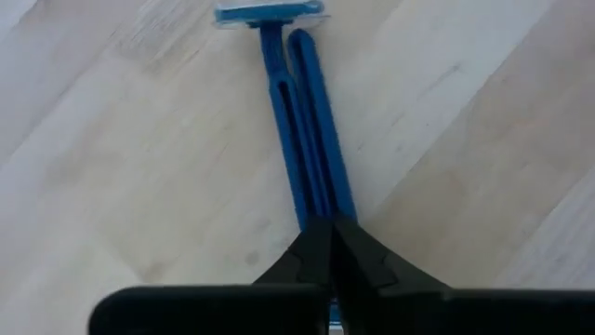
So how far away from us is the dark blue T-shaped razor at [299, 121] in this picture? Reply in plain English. From the viewpoint of this photo, the dark blue T-shaped razor at [299, 121] is 0.113 metres away.
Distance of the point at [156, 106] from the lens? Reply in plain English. In camera coordinates, the point at [156, 106] has a depth of 0.126 metres.
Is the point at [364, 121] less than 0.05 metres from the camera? no
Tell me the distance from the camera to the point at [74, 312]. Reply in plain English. Looking through the camera, the point at [74, 312] is about 0.126 metres away.
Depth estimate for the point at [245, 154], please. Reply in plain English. The point at [245, 154] is at a depth of 0.120 metres.
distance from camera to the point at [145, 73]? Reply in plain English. Measured from the camera, the point at [145, 73] is 0.128 metres away.
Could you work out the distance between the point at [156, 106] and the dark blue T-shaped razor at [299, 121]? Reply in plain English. The distance separating the point at [156, 106] and the dark blue T-shaped razor at [299, 121] is roughly 0.063 metres.
